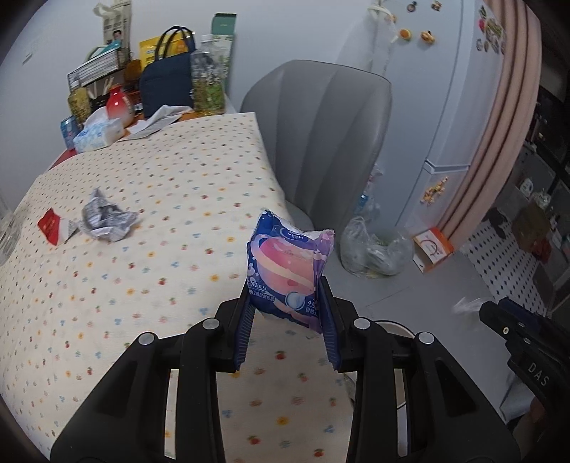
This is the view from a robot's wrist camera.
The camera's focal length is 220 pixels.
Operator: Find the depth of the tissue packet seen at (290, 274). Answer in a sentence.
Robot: The distance between the lens and the tissue packet seen at (290, 274) is 10.7 cm.
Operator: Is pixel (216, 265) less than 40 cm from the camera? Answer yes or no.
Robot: Yes.
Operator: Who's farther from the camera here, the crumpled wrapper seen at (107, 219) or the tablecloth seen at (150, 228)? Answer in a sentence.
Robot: In this photo, of the crumpled wrapper seen at (107, 219) and the tablecloth seen at (150, 228), the more distant one is the tablecloth.
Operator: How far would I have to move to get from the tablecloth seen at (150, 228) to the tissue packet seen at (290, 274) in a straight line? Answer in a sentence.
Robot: Measured in 3D, the distance from the tablecloth seen at (150, 228) to the tissue packet seen at (290, 274) is 19.8 cm.
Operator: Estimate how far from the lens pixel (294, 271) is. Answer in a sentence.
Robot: The image puts pixel (294, 271) at a depth of 10.9 cm.
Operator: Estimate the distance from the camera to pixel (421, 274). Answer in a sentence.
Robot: Relative to the camera, pixel (421, 274) sits at a depth of 105.1 cm.
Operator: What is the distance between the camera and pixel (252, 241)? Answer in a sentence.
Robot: The camera is separated from pixel (252, 241) by 11.6 cm.
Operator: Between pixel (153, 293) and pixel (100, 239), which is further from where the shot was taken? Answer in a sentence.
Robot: Seen from the camera, of pixel (100, 239) and pixel (153, 293) the further one is pixel (100, 239).
